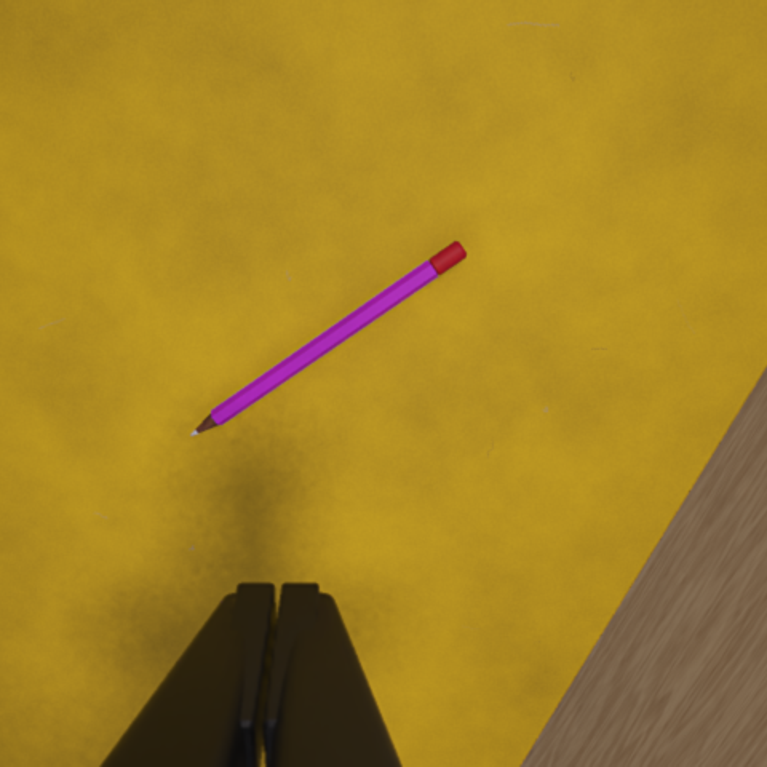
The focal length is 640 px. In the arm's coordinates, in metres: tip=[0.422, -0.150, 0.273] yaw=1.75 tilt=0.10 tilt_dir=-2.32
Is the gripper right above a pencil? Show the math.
Pencil: pixel (334, 336)
Spot straight below the gripper: (343, 354)
Offset right in the image ≈ -0.003 m
Offset up in the image ≈ 0.009 m
Image right, in the arm's axes = (cos(yaw), sin(yaw)) = (cos(1.75), sin(1.75)) = (-0.178, 0.984)
Image up, in the arm's axes = (-sin(yaw), cos(yaw)) = (-0.984, -0.178)
Move = offset right × image right + offset up × image up = -0.003 × (-0.178, 0.984) + 0.009 × (-0.984, -0.178) = (-0.008, -0.005) m
Goal = tip + move = (0.422, -0.150) + (-0.008, -0.005) = (0.414, -0.155) m
Distance to move = √((-0.008)² + (-0.005)²) = 0.009 m
Lined up (within 0.02 m)? 0.009 < 0.02, so yes
